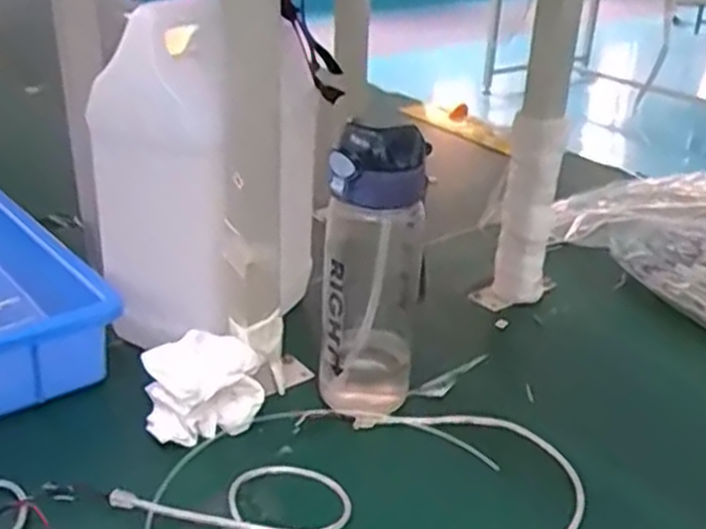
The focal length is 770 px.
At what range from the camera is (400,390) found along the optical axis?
2.076 ft

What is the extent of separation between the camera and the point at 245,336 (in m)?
0.60

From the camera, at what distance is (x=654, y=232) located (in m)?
0.94

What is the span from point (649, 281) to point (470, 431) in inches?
13.54

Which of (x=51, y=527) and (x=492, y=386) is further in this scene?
(x=492, y=386)

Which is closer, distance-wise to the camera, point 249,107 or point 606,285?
point 249,107

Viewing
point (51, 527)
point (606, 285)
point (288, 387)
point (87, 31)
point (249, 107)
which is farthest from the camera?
point (606, 285)

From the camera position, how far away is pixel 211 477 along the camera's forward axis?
54.0cm

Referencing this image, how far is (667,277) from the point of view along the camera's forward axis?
80.6cm

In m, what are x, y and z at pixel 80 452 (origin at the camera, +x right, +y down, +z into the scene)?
(-0.200, 0.138, 0.573)

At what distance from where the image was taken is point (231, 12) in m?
0.54

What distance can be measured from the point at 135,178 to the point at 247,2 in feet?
0.72

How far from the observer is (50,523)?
19.74 inches

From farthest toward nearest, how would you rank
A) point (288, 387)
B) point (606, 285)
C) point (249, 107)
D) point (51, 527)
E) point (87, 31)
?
point (606, 285)
point (87, 31)
point (288, 387)
point (249, 107)
point (51, 527)

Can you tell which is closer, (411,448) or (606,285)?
(411,448)

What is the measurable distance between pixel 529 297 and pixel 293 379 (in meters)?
0.28

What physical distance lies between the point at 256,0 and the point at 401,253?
217 millimetres

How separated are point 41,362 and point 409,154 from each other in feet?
1.02

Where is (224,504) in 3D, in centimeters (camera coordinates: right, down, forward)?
(-8.7, 16.2, 52.4)

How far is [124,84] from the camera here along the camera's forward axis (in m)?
0.60

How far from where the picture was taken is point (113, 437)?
22.75 inches

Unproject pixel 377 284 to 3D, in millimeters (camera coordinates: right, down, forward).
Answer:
(19, 16, 612)

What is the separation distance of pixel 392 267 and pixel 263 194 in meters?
0.12
